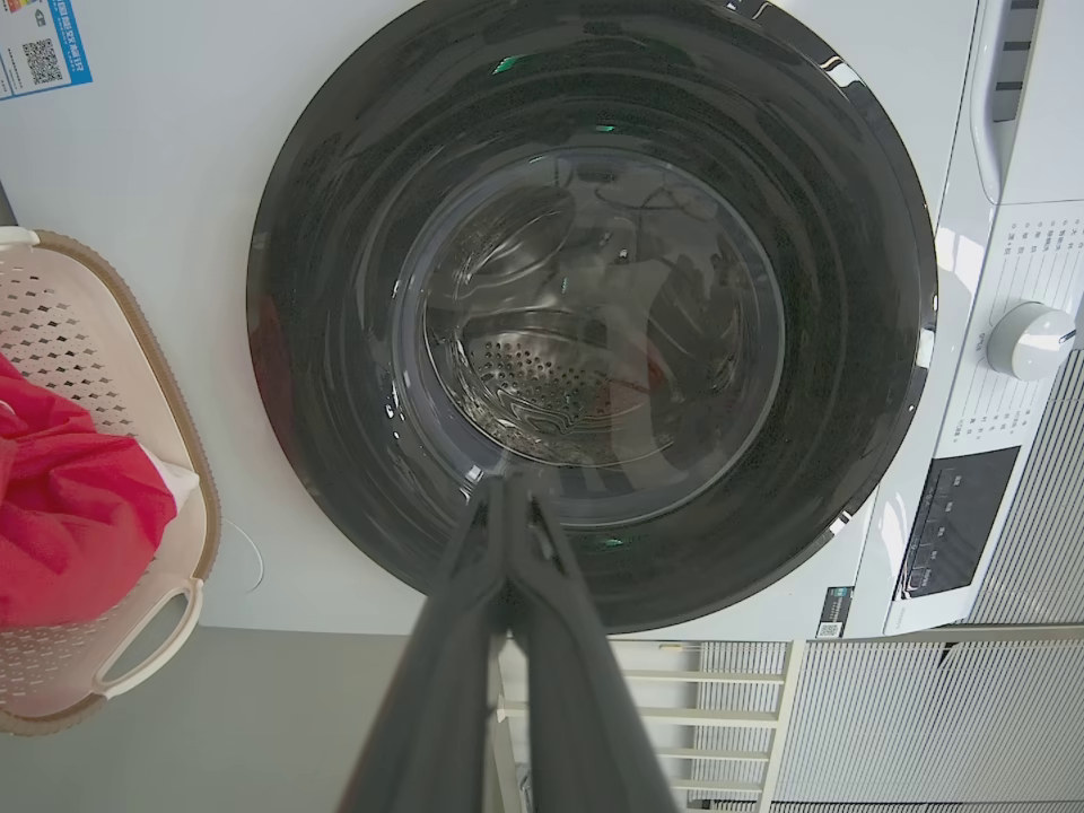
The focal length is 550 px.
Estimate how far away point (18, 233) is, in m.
0.30
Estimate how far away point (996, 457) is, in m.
0.40
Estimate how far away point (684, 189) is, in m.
0.36
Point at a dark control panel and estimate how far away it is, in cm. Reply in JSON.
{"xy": [959, 521], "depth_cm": 42.5}
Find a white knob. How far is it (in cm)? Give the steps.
Location: (1031, 340)
Edges: (1017, 377), (1043, 304)
Size in pixels = √((1043 - 1017)² + (377 - 304)²) = 77 px
True size ≈ 5.1 cm
Distance from the camera = focal length · true size / size in pixels = 550 · 5.1 / 77 = 36.4 cm
